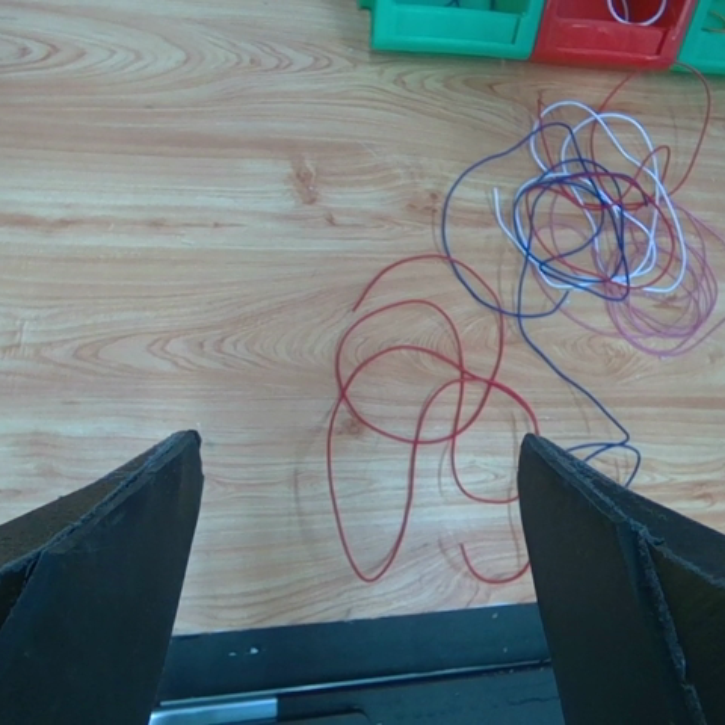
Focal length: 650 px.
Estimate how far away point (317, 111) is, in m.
0.461
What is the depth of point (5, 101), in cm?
41.4
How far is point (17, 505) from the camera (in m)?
0.364
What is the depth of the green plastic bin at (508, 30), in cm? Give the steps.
Physical size ≈ 12.1 cm
Edges: (370, 30), (536, 30)
Apparent size = 536 − 370 = 166 px
Distance from the camera = focal length × physical size ÷ apparent size = 650 × 12.1 ÷ 166 = 47.4 cm
